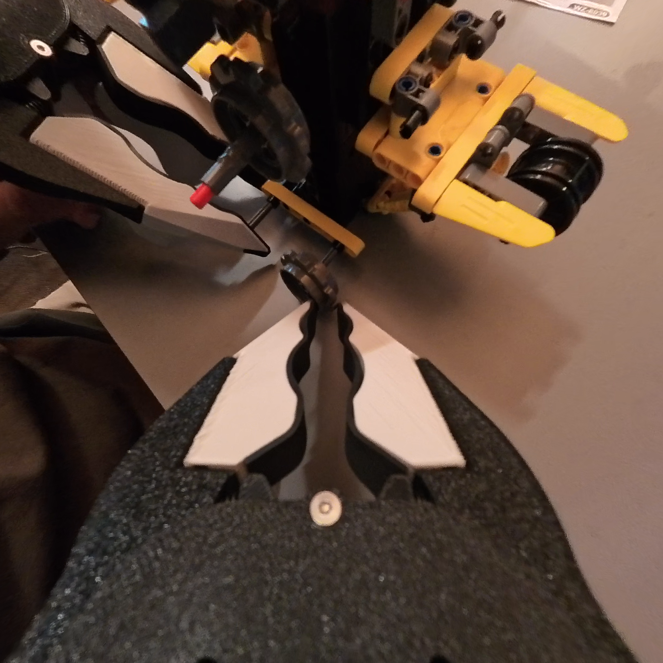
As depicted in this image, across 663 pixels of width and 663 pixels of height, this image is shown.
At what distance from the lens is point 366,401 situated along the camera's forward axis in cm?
7.9

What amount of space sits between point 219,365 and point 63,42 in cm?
15.4

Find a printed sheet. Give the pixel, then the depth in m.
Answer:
[574, 7], 0.192 m

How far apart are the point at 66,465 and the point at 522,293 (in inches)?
11.77

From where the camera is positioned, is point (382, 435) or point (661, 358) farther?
point (661, 358)

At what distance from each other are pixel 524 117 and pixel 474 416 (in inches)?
4.11

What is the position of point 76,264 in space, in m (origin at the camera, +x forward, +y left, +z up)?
(0.194, 0.179, 0.047)

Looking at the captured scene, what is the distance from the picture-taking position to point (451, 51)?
0.093m

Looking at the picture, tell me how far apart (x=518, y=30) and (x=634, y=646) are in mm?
358

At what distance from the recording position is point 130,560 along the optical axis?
4.6 centimetres

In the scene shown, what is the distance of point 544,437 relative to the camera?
0.145 metres

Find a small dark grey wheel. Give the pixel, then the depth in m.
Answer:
(308, 279), 0.137 m

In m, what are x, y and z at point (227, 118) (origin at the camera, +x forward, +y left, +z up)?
(0.093, 0.035, 0.071)

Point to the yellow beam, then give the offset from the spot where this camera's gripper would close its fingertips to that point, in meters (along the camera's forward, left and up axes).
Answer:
[315, 219], offset (0.001, 0.009, 0.048)

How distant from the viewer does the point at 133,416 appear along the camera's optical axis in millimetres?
219

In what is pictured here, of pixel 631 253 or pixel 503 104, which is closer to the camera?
pixel 503 104

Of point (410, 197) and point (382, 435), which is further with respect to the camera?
point (410, 197)

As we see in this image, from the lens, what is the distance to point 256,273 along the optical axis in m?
0.180

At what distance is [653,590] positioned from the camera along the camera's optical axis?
0.128 meters

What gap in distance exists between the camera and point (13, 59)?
10.4 cm
